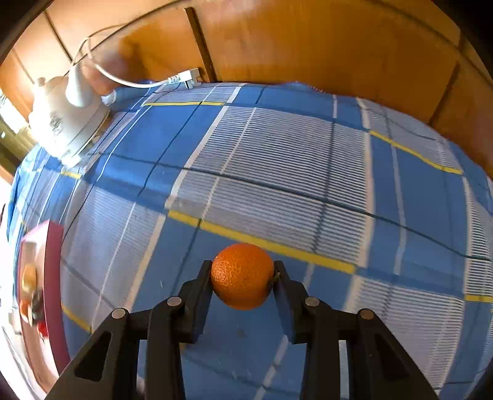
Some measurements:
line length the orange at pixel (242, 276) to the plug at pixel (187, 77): 30.5 centimeters
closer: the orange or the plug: the orange
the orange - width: 3.5 centimeters
